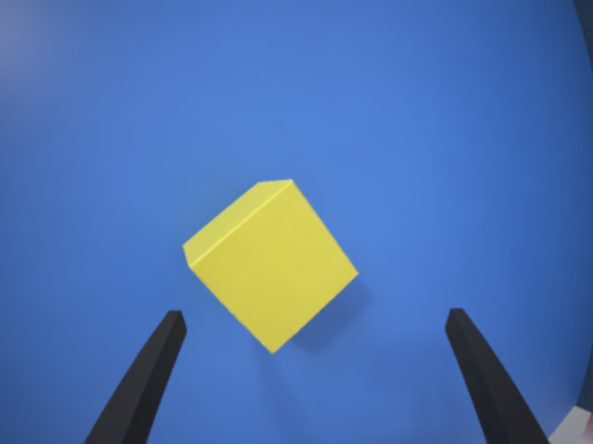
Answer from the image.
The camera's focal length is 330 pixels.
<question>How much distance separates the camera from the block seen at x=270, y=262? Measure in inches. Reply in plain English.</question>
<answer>The block seen at x=270, y=262 sits 4.7 in from the camera.</answer>
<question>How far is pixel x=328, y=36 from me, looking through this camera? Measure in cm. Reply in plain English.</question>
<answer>The distance between the lens and pixel x=328, y=36 is 17.0 cm.</answer>
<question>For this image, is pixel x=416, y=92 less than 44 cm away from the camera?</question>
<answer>Yes.</answer>
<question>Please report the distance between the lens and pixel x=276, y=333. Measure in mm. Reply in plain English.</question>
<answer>Pixel x=276, y=333 appears at a camera distance of 122 mm.</answer>
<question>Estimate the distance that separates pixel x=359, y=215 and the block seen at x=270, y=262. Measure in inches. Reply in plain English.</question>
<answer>A straight line from pixel x=359, y=215 to the block seen at x=270, y=262 would be 3.3 in long.</answer>
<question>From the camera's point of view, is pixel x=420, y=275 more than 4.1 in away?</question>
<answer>Yes.</answer>
